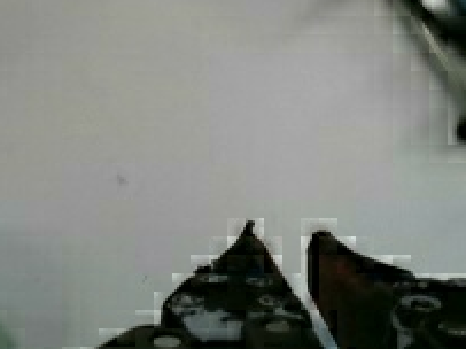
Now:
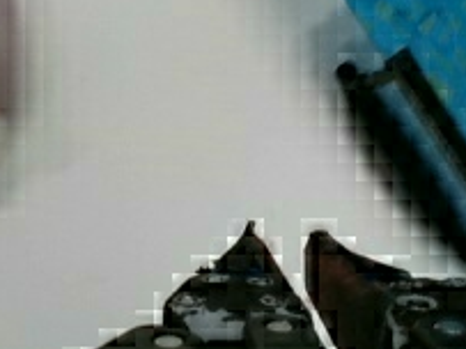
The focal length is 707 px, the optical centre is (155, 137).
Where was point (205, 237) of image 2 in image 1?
hidden
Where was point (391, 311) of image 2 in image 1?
on the gripper
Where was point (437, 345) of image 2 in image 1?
on the gripper
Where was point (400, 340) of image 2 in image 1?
on the gripper
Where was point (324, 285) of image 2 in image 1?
on the gripper
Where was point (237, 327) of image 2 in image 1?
on the gripper
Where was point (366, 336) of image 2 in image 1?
on the gripper
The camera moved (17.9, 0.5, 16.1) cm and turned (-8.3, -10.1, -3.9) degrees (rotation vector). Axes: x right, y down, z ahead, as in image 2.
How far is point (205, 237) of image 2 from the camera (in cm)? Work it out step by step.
Match in image 1: hidden, so can't triangulate
Depth by eye ≈ 39.5 cm
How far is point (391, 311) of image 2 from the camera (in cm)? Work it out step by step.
Match in image 1: it moves with the camera, so can't triangulate
Depth by eye ≈ 12.3 cm
